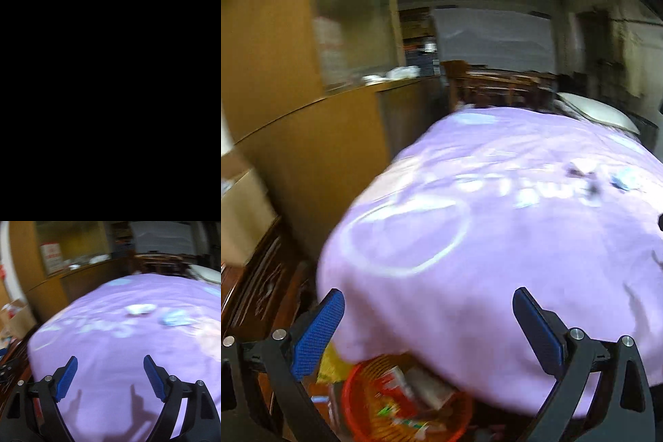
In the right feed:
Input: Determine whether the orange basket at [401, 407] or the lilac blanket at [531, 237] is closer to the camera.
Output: The lilac blanket.
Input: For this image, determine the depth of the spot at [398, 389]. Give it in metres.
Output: 0.272 m.
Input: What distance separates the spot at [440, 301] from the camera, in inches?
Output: 7.3 in.
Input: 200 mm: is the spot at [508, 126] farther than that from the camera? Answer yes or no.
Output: Yes.
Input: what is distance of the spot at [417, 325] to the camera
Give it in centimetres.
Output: 18.5 cm.
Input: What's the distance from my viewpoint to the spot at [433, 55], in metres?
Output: 2.566 m.
